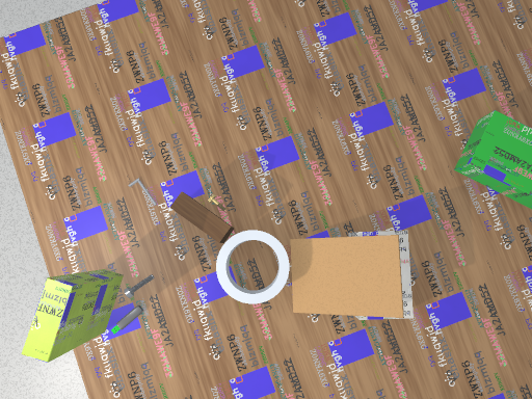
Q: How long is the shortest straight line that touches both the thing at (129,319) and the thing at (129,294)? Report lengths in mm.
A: 16 millimeters
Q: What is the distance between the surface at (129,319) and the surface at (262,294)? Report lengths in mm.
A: 205 millimeters
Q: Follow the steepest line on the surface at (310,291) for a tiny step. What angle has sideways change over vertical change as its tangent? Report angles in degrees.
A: 60 degrees
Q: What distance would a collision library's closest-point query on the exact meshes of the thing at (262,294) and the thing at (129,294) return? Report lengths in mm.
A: 98 millimeters
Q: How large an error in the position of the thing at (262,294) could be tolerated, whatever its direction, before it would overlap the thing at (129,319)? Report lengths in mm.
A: 126 millimeters
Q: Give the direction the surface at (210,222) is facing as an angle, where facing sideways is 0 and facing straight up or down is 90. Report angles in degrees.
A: 90 degrees
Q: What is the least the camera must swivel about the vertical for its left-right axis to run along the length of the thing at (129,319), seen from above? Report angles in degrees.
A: 41 degrees
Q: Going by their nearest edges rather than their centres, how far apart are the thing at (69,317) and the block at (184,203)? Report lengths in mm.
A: 128 millimeters
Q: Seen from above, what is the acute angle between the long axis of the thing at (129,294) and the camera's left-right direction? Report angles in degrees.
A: 35 degrees
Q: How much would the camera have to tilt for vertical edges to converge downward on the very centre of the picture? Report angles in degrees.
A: 6 degrees
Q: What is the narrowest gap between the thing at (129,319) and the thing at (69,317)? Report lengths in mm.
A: 9 millimeters
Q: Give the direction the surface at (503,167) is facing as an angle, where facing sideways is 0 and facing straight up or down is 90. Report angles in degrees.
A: 90 degrees
